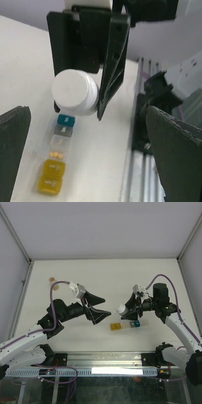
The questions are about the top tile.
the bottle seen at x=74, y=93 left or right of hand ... left
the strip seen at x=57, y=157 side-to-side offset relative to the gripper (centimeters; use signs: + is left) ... 6
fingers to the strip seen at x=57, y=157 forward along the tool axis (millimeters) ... 68
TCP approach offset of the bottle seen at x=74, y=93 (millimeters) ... 40
